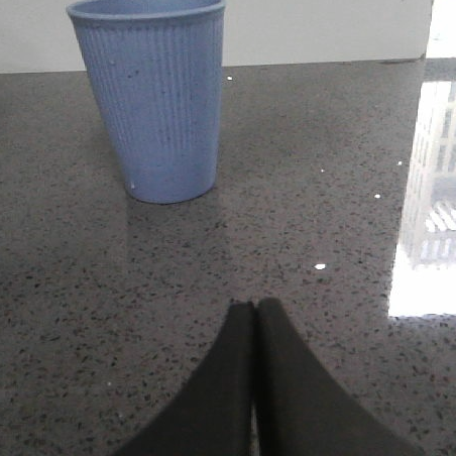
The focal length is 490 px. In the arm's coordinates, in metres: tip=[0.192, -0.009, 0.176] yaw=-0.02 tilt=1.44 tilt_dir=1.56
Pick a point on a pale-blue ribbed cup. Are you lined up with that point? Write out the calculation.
Pale-blue ribbed cup: pixel (151, 46)
Where the gripper would land if lowered straight down: below the picture
Offset right in the picture ~ -0.046 m
Offset up in the picture ~ 0.155 m
Picture right, in the arm's axes = (cos(yaw), sin(yaw)) = (cos(-0.02), sin(-0.02)) = (1.000, -0.020)
Picture up, in the arm's axes = (-sin(yaw), cos(yaw)) = (0.020, 1.000)
Move = offset right * picture right + offset up * picture up = -0.046 * (1.000, -0.020) + 0.155 * (0.020, 1.000) = (-0.043, 0.156) m
New position = tip + move = (0.192, -0.009) + (-0.043, 0.156) = (0.149, 0.147) m
Length of the move = sqrt((-0.043)**2 + 0.156**2) = 0.162 m
Lined up (within 0.02 m)? 0.162 >= 0.02, so no
